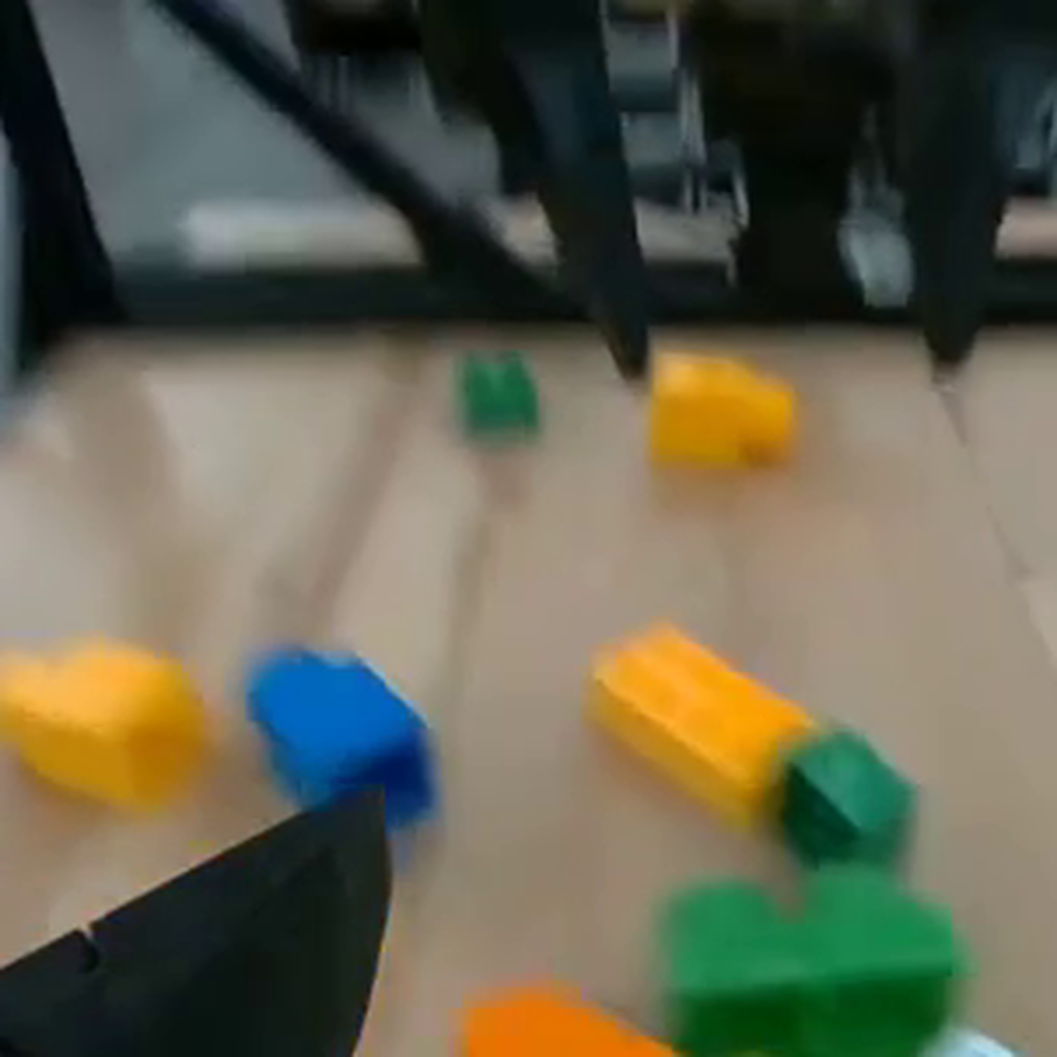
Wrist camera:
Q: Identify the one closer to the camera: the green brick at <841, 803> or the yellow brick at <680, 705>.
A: the green brick
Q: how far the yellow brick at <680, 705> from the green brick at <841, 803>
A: 0.061 metres
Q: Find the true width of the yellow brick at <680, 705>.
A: 0.035 metres
